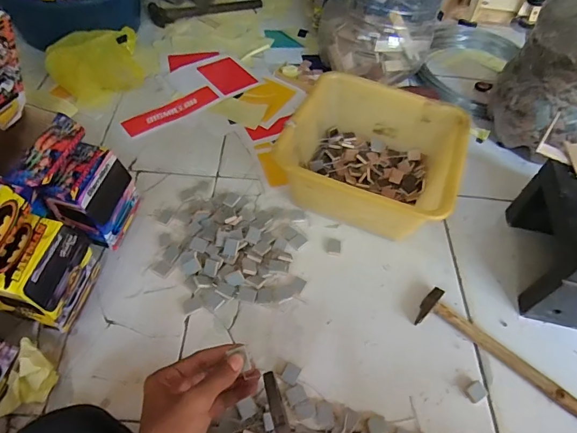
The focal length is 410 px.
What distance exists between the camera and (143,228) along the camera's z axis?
63.5 centimetres

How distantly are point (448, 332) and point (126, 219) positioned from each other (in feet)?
1.607

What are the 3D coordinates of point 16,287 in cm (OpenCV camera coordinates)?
(-29.4, 7.7, 44.3)

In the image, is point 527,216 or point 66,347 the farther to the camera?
point 527,216

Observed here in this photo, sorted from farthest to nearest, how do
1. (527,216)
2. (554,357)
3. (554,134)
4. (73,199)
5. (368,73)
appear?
(368,73) > (554,134) > (527,216) > (554,357) > (73,199)

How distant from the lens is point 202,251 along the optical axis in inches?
23.98

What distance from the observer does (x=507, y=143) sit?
80.4 cm

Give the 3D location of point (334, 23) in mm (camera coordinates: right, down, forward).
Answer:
(93, -387, 819)

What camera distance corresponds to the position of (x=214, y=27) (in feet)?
3.317

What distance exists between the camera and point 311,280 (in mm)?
602

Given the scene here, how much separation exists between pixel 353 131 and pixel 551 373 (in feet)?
1.611

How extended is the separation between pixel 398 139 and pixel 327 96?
155mm

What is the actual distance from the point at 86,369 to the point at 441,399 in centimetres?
44.7

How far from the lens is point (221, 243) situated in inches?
23.97

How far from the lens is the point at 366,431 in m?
0.482

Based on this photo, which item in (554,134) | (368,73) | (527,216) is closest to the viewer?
(527,216)

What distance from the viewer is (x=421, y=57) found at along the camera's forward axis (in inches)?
32.82

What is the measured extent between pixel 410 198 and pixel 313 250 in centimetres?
19.8

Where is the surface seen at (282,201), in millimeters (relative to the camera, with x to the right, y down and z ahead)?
(-10, -26, 697)

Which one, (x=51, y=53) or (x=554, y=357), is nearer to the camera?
(x=554, y=357)

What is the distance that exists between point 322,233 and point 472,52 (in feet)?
2.199

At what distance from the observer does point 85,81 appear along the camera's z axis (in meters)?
0.783

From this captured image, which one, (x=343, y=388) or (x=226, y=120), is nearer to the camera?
(x=343, y=388)
